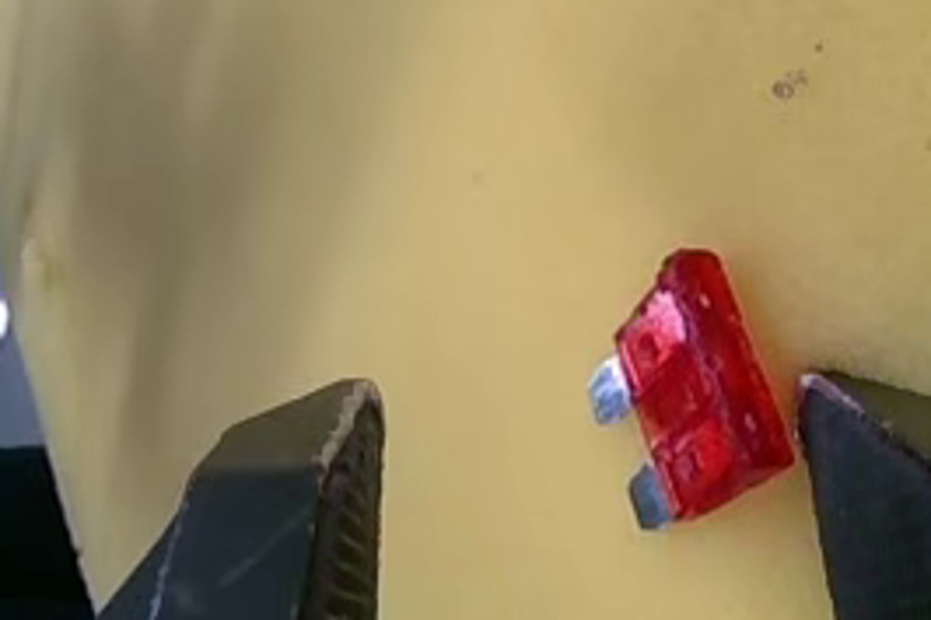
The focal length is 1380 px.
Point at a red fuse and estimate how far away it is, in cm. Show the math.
Position in the image: (698, 380)
Edge pixels: (643, 298), (727, 502)
Size in the image = √((727 - 643)² + (502 - 298)²) = 221 px
Actual size ≈ 1.8 cm
Depth = focal length · actual size / size in the image = 1380 · 1.8 / 221 = 11.2 cm
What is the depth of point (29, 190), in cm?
32.1
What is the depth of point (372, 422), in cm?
10.4
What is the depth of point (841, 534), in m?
0.095
